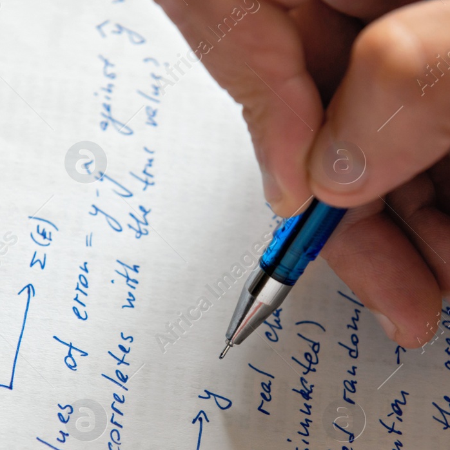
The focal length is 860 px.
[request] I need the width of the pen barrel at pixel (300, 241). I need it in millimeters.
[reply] around 10 millimeters
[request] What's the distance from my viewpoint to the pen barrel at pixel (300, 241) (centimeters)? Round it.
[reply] around 17 centimeters
